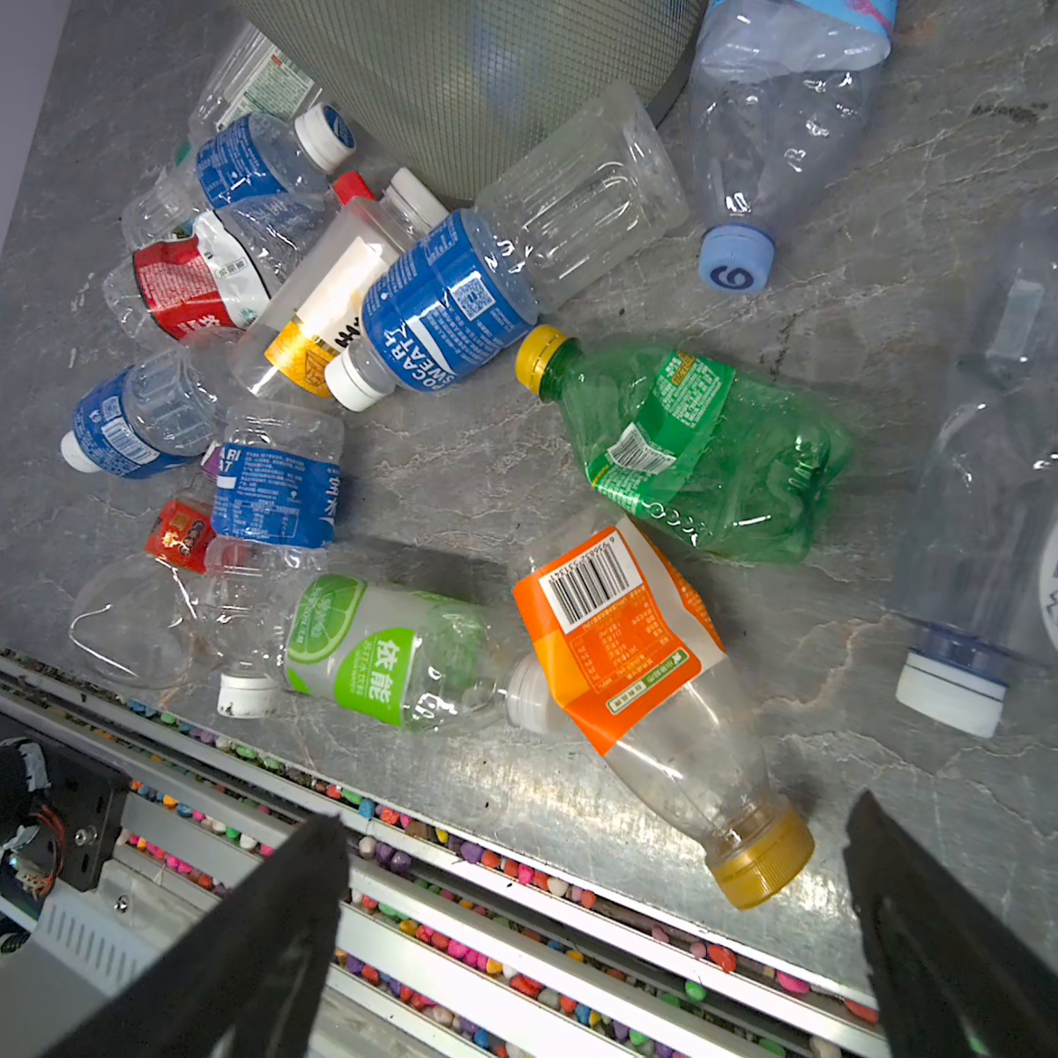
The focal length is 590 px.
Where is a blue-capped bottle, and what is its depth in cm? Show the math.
Location: (790, 60)
Edge pixels: (692, 129), (857, 153)
Size in pixels = √((857 - 692)² + (153 - 129)²) = 167 px
Real size ≈ 7.9 cm
Distance from the camera = focal length × real size / size in pixels = 590 × 7.9 / 167 = 27.9 cm
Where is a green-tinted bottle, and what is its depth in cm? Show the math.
Location: (713, 453)
Edge pixels: (518, 378), (823, 501)
Size in pixels = √((823 - 518)² + (501 - 378)²) = 329 px
Real size ≈ 14.3 cm
Distance from the camera = focal length × real size / size in pixels = 590 × 14.3 / 329 = 25.6 cm
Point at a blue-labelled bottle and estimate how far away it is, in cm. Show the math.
Location: (584, 204)
Edge pixels: (331, 390), (659, 144)
Size in pixels = √((659 - 331)² + (390 - 144)²) = 410 px
Real size ≈ 20.5 cm
Distance from the camera = focal length × real size / size in pixels = 590 × 20.5 / 410 = 29.5 cm
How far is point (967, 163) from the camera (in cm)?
26.7
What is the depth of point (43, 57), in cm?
60.6
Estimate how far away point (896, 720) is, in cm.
24.6
